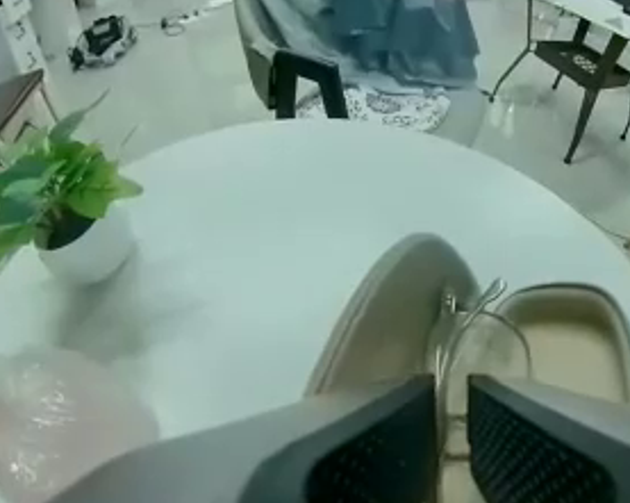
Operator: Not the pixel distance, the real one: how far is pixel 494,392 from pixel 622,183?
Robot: 64.4 inches
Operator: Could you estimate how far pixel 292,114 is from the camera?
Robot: 22.7 inches
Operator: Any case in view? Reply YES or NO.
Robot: YES
